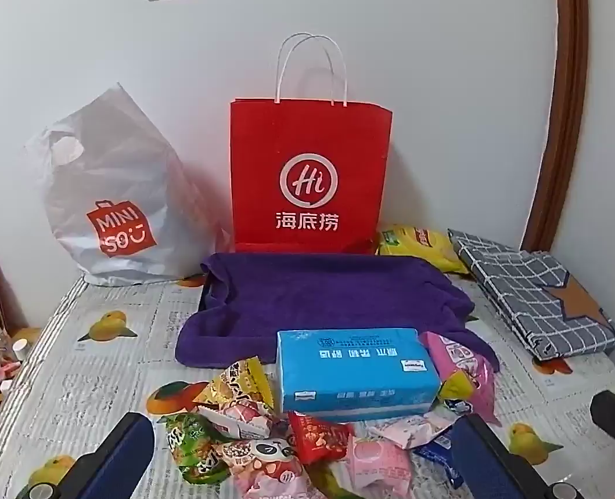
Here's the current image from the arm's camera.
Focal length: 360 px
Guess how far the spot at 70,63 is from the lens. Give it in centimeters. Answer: About 47.7 cm.
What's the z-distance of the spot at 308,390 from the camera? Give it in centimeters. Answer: 29.3 cm.
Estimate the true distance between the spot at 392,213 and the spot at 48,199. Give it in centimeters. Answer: It comes to 61.3 cm.
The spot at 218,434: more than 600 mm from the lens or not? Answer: no
